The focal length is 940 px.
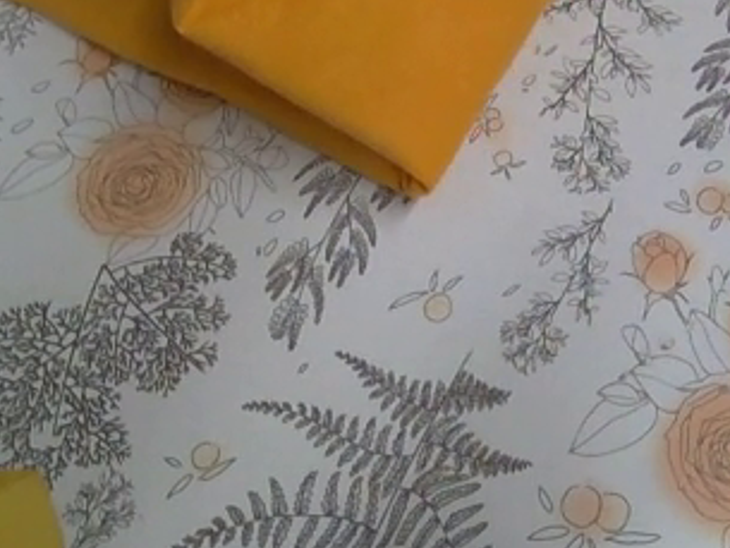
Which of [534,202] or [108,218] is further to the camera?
[108,218]

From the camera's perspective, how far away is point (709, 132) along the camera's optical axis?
0.908 feet

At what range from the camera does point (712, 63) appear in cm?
28.6

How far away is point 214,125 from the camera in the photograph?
1.001 ft

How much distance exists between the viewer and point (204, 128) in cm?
30.5

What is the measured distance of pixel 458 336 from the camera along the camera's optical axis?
0.264 meters

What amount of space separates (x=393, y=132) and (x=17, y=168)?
126 millimetres

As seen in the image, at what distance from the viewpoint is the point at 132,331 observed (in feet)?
0.918

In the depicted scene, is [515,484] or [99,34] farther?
[99,34]

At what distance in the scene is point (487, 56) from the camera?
0.906 ft

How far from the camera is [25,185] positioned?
30.6cm

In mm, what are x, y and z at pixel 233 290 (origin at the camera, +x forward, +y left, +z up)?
(280, 37, -4)

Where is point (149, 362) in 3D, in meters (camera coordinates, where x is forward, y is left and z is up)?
(0.275, 0.059, -0.024)

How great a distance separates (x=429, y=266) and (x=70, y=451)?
10.8 cm

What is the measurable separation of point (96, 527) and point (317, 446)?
59 millimetres

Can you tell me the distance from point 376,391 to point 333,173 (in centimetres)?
7.1

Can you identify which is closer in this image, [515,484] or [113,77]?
[515,484]

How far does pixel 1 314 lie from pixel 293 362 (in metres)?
0.088

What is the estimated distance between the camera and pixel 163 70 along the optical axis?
31.2 centimetres

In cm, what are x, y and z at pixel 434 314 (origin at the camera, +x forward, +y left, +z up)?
(26.7, -2.0, -1.1)

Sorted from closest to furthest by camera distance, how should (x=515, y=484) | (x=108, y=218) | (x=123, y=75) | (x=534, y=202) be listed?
(x=515, y=484) → (x=534, y=202) → (x=108, y=218) → (x=123, y=75)

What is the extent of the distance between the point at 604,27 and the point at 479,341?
11.7 cm

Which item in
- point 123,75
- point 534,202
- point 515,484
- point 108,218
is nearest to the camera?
point 515,484
